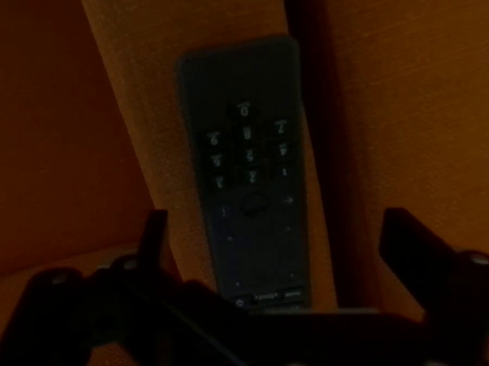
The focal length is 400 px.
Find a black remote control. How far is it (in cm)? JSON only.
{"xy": [239, 90], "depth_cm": 14.9}
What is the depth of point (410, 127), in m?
0.19
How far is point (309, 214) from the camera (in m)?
0.20
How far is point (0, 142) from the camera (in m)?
0.36
